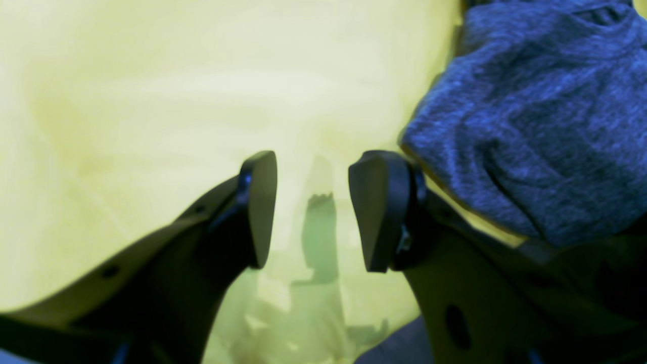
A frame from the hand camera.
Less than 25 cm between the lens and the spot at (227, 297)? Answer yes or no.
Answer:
yes
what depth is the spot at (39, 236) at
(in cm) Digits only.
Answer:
14.5
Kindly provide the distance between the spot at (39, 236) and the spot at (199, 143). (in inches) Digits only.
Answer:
3.8
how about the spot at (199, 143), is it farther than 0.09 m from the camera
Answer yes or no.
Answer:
yes
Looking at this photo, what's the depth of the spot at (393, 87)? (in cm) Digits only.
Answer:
18.1
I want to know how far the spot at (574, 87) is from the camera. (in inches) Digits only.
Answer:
6.4
